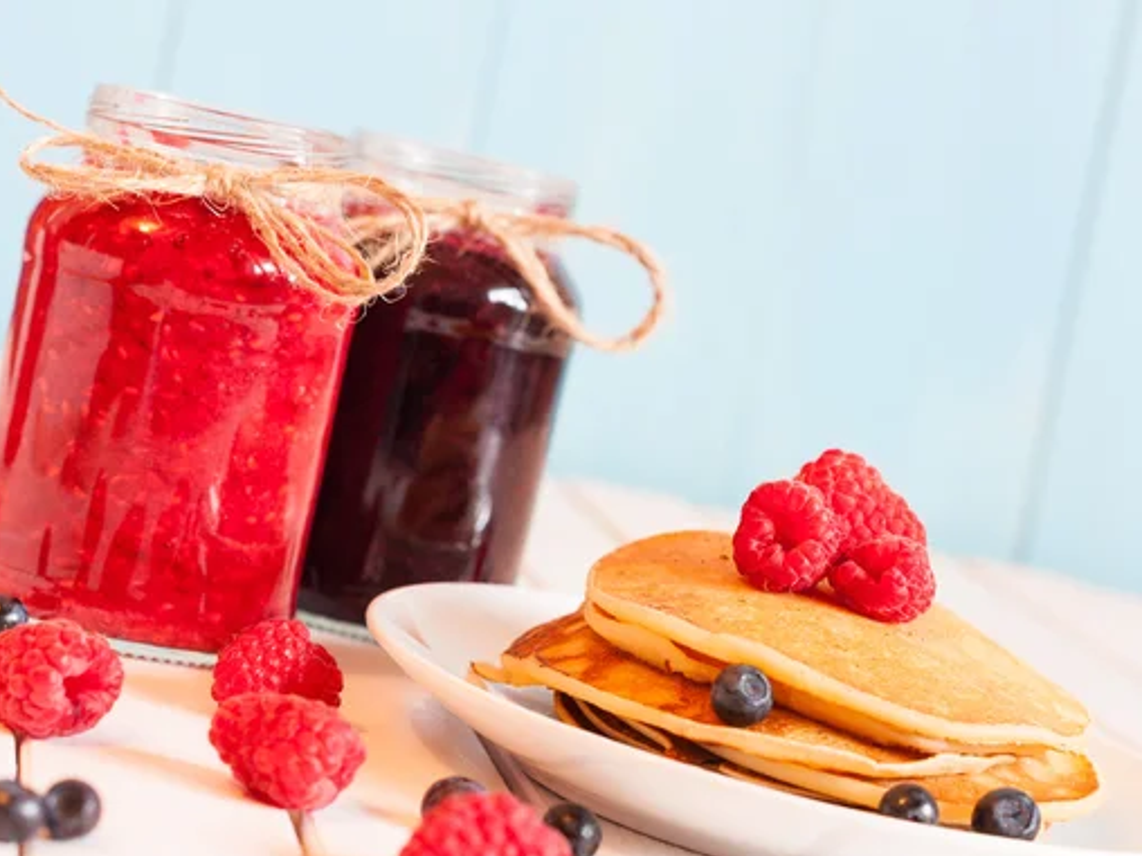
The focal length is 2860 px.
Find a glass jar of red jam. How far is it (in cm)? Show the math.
Position in the image: (160, 398)
Edge pixels: (120, 636), (205, 111)
Size in the image = √((205 - 120)² + (636 - 111)²) = 532 px
Real size ≈ 9.8 cm
Distance from the camera = focal length · real size / size in the image = 2860 · 9.8 / 532 = 52.7 cm
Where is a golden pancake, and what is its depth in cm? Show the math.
Position in the image: (952, 794)
Edge pixels: (560, 717), (1095, 798)
Size in the image = √((1095 - 560)² + (798 - 717)²) = 541 px
Real size ≈ 9.1 cm
Distance from the camera = focal length · real size / size in the image = 2860 · 9.1 / 541 = 48.1 cm
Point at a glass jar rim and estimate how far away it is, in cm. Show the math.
Position in the image: (212, 129)
Edge pixels: (88, 106), (351, 156)
Size in the image = √((351 - 88)² + (156 - 106)²) = 268 px
Real size ≈ 4.9 cm
Distance from the camera = focal length · real size / size in the image = 2860 · 4.9 / 268 = 52.3 cm
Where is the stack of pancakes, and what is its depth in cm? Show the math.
Position in the image: (817, 686)
Edge pixels: (520, 636), (1086, 758)
Size in the image = √((1086 - 520)² + (758 - 636)²) = 579 px
Real size ≈ 9.8 cm
Distance from the camera = focal length · real size / size in the image = 2860 · 9.8 / 579 = 48.4 cm
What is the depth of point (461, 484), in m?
0.594
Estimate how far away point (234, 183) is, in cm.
51.4
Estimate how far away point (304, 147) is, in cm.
53.2
